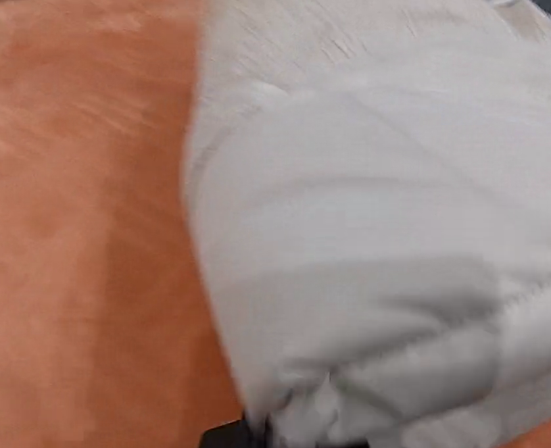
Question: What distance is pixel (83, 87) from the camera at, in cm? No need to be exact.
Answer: 39 cm

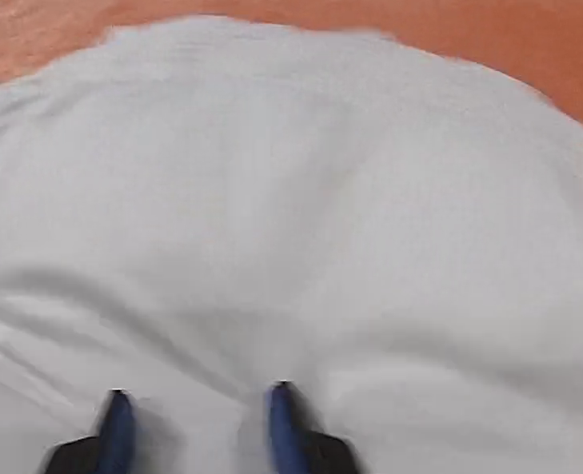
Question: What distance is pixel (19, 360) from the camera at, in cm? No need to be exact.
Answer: 13 cm

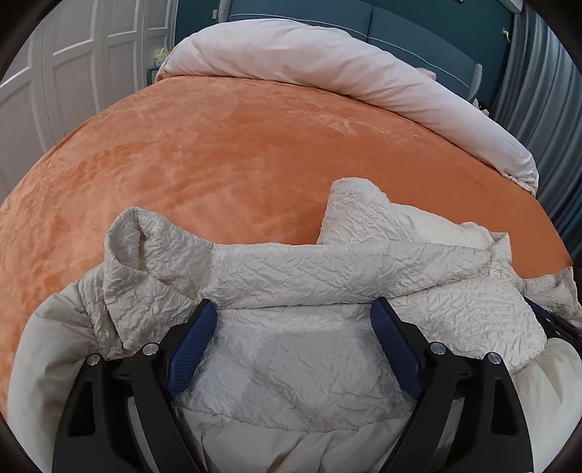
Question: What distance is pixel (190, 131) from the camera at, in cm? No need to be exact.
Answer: 24 cm

